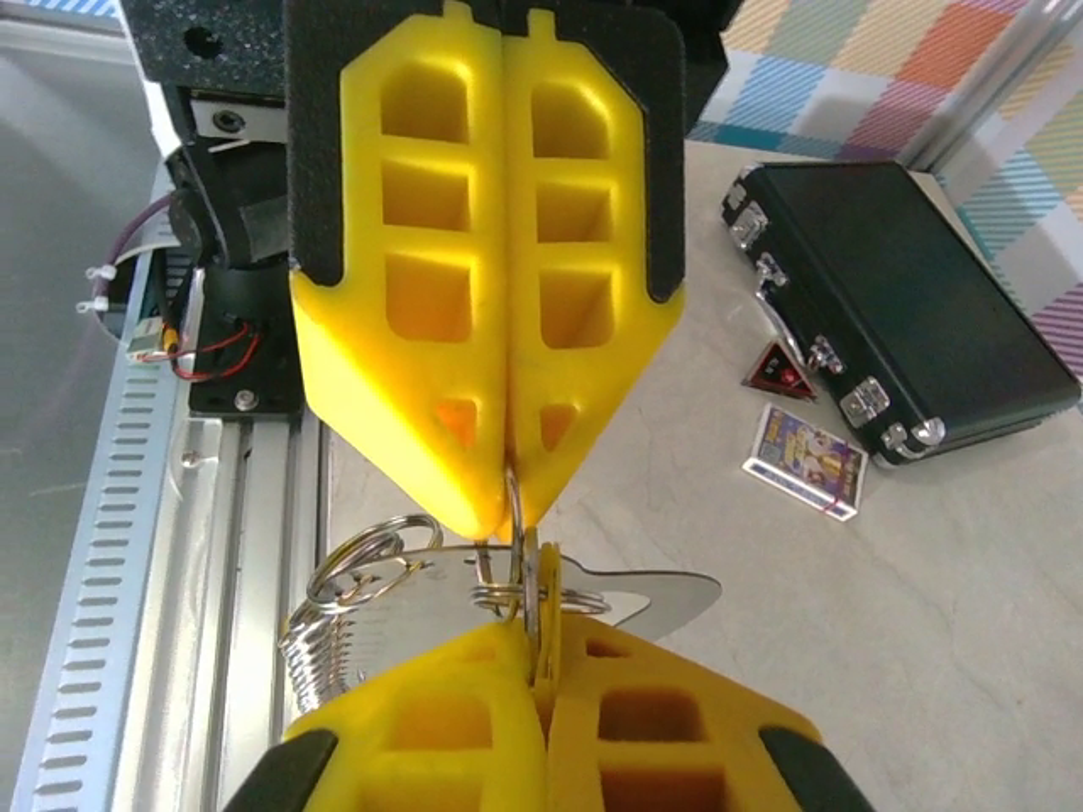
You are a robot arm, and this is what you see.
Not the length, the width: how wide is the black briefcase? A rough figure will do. 30 cm.
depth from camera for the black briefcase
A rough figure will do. 53 cm.
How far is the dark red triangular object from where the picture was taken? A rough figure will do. 56 cm.
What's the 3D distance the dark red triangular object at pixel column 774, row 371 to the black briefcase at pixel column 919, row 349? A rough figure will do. 11 cm.
